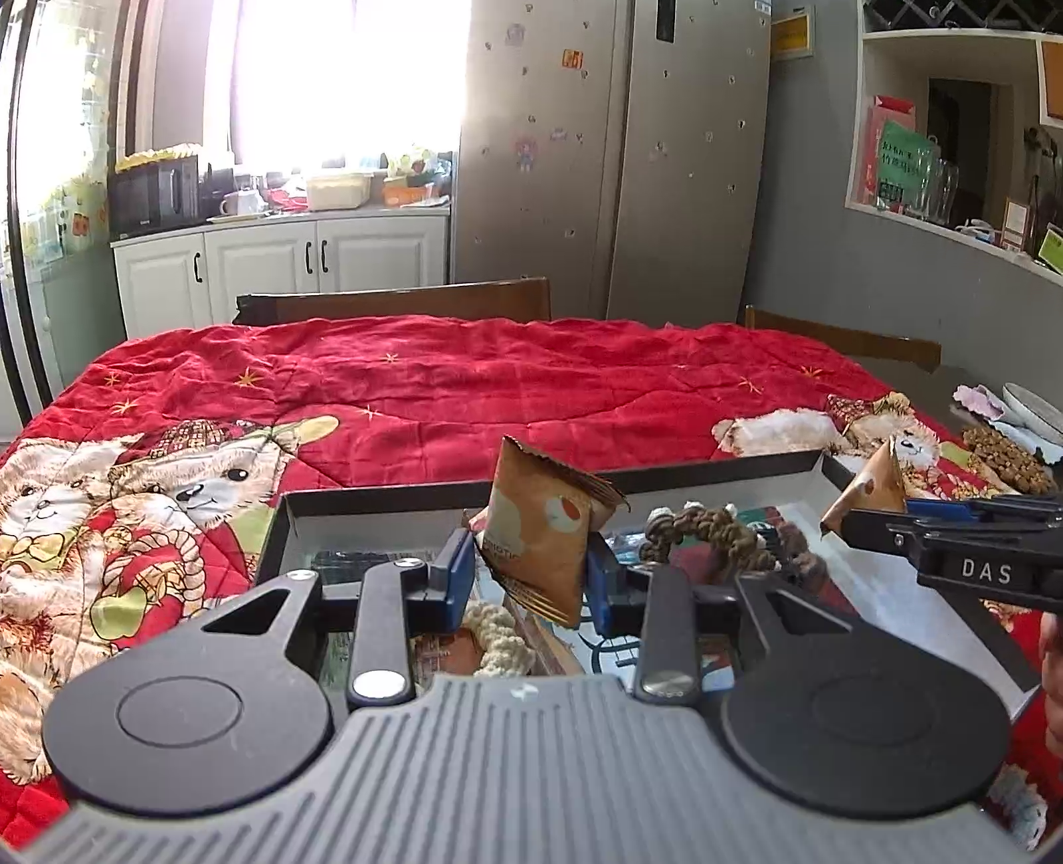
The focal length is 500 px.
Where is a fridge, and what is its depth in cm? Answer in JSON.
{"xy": [606, 172], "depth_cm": 122.7}
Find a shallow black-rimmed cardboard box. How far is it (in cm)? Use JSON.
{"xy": [300, 532], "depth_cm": 21.5}
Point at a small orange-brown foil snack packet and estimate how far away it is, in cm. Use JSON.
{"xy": [540, 514], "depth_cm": 14.1}
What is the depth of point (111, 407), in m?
0.329
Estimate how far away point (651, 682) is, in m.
0.061
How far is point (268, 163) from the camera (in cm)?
169.2
